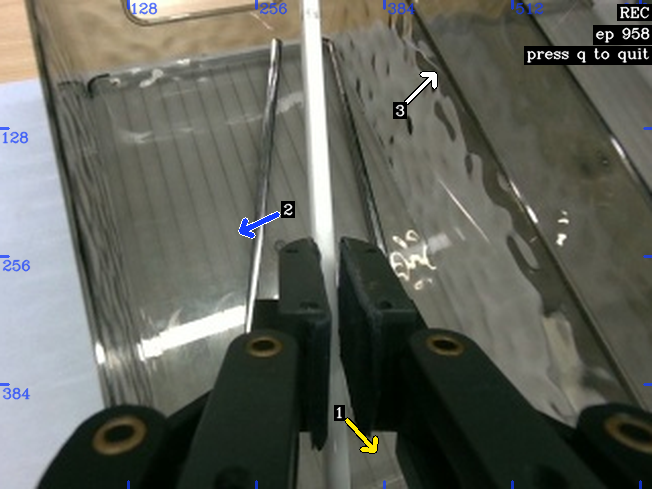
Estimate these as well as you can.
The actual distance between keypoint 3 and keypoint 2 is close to 11.4 cm.
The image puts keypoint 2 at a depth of 22.0 cm.
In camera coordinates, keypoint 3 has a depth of 19.1 cm.
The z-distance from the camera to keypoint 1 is 19.6 cm.
